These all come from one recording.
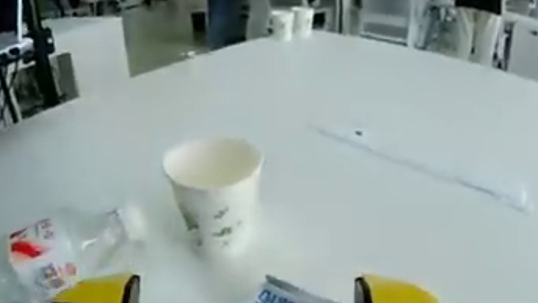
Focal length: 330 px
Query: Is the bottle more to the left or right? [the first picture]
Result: left
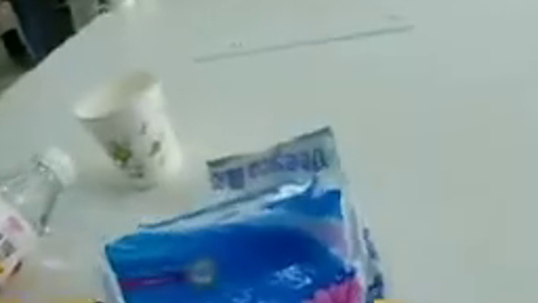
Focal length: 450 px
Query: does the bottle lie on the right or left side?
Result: left
